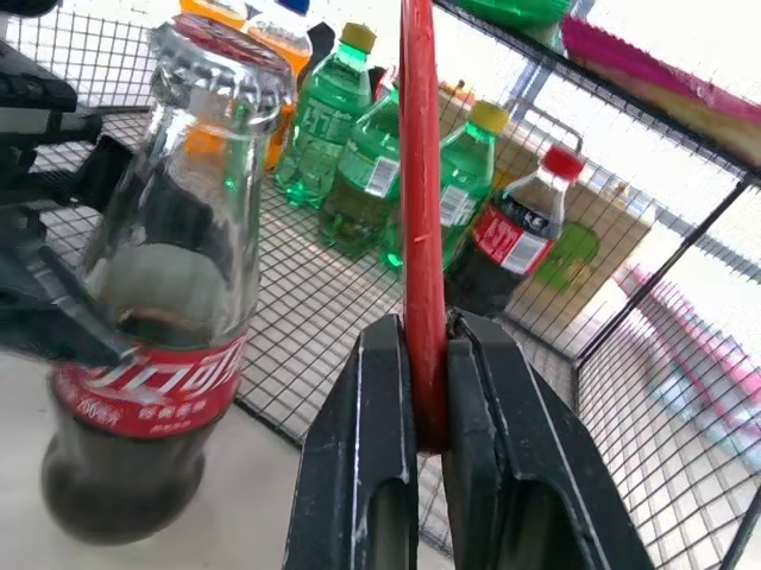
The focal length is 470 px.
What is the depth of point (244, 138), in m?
0.12
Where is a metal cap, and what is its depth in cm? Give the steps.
Pixel: (205, 54)
Opposite edges: (151, 34), (294, 87)
Size in pixels = sqrt((294 - 151)^2 + (87 - 34)^2) = 153 px
Actual size: about 3.7 cm
Distance = focal length * actual size / size in pixels = 470 * 3.7 / 153 = 11.4 cm
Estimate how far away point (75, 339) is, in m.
0.10
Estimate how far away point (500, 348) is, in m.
0.08
